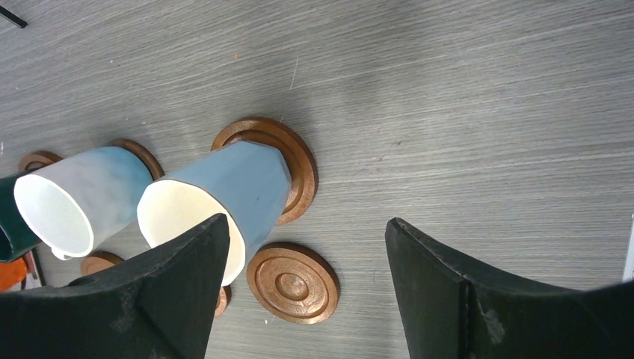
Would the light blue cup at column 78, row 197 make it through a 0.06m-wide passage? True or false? False
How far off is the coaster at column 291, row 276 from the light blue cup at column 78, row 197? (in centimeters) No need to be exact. 22cm
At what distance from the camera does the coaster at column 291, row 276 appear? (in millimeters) 361mm
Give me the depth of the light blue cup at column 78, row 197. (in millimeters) 277mm
